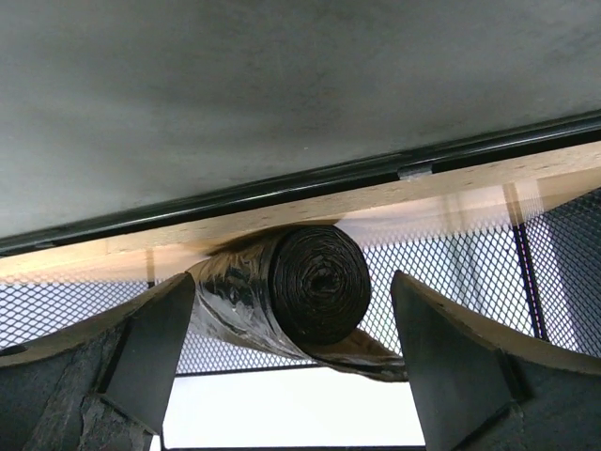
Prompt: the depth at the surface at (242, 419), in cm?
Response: 29.3

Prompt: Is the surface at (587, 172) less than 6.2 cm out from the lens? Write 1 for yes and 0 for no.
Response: 0

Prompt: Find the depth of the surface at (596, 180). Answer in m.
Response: 0.124

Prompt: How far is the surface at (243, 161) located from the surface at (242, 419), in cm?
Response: 25.5

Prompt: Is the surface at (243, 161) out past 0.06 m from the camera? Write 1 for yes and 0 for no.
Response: 1

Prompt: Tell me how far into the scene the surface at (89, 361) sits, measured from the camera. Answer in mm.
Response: 75

